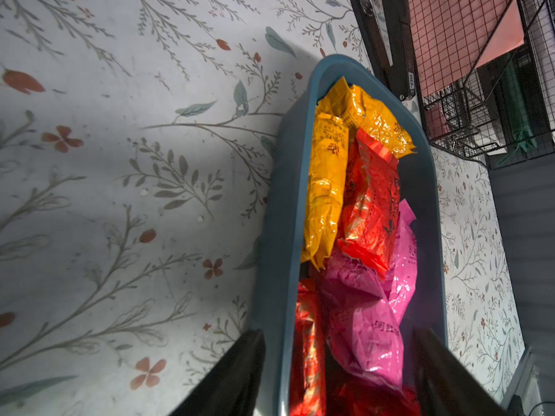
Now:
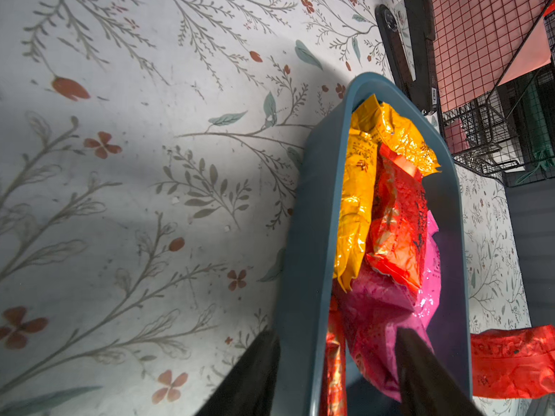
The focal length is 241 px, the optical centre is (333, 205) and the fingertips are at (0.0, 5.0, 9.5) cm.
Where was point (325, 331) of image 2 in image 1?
[294, 309]
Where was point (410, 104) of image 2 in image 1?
[382, 86]
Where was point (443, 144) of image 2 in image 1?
[417, 125]
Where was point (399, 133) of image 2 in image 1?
[371, 115]
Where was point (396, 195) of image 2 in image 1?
[370, 182]
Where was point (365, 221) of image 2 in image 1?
[337, 203]
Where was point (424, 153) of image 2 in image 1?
[398, 134]
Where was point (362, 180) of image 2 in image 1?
[333, 163]
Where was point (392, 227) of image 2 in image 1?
[364, 214]
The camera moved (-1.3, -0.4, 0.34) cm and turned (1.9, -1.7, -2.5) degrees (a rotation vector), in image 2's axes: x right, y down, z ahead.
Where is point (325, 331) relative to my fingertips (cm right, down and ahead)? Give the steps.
Same point in image 1: (294, 309)
Lens distortion: small
Without the rotation = (294, 309) rotated by (-1.9, 1.7, 2.5) degrees = (296, 316)
Parallax in x = 296 − 325 = -29 px
Pixels from centre = 296 − 333 = -37 px
Depth = (focal length × move right − pixels from centre × move ahead) / parallax = (241 × (-1.3) − (-37) × 0.34) / (-29) = (-313.3 − (-12.58)) / (-29) = -300.72 / (-29) = 10.4 cm
Right of the camera ≈ -0.3 cm
Down from the camera ≈ 5.0 cm
Offset = (right, down, depth) − fingertips = (-0.3, 5.0, 10.4) − (0.0, 5.0, 9.5) = (-0.3, 0.0, 0.9) cm
Between the fingers? maybe
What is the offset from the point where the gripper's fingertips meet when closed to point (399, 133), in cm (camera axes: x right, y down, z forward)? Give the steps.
Same point in image 1: (371, 115)
Lens distortion: small
Without the rotation = (371, 115) rotated by (-1.9, 1.7, 2.5) degrees = (382, 125)
Parallax in x = 382 − 399 = -17 px
Pixels from centre = 382 − 333 = 49 px
Depth = (focal length × move right − pixels from centre × move ahead) / parallax = (241 × (-1.3) − 49 × 0.34) / (-17) = (-313.3 − 16.66) / (-17) = -329.96 / (-17) = 19.4 cm
Right of the camera ≈ 5.3 cm
Down from the camera ≈ -5.5 cm
Offset = (right, down, depth) − fingertips = (5.3, -5.5, 19.4) − (0.0, 5.0, 9.5) = (5.3, -10.5, 9.9) cm
Between the fingers? no
